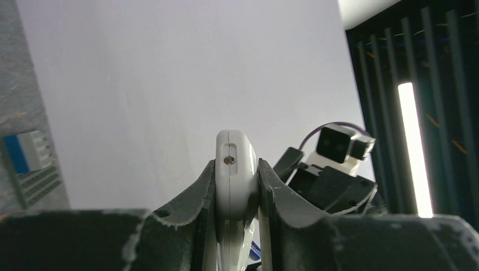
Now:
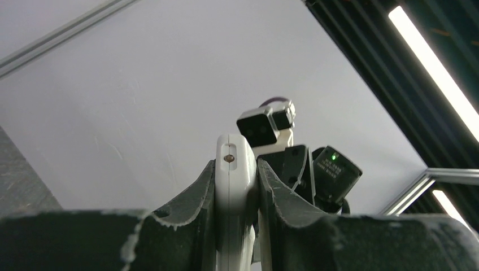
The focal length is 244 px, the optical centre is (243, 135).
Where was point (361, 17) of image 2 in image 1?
[375, 75]
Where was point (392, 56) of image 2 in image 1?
[385, 120]
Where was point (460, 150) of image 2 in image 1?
hidden
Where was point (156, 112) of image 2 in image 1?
[178, 78]
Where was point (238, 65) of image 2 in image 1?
[270, 71]
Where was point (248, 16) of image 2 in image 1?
[297, 31]
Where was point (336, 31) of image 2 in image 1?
hidden
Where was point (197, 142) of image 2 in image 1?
[204, 124]
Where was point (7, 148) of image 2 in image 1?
[21, 47]
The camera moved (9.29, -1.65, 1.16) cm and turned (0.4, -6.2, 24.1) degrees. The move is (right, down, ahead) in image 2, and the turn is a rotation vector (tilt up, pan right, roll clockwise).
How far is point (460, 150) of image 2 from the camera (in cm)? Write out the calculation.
Same point in image 1: hidden, so can't triangulate
Estimated depth: about 226.9 cm
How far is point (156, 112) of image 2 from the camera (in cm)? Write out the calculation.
Same point in image 1: (178, 78)
Lens distortion: small
Without the rotation = (178, 78) rotated by (-0.4, 6.2, -24.1) degrees = (188, 106)
Disparity in x = 188 - 156 = 32 px
Pixels from centre = 188 - 243 = -55 px
Depth = (focal length * move right - pixels from centre * move ahead) / disparity = (244 * 9.29 - (-55) * 1.16) / 32 = (2266.76 - (-63.8)) / 32 = 2330.56 / 32 = 72.8 cm
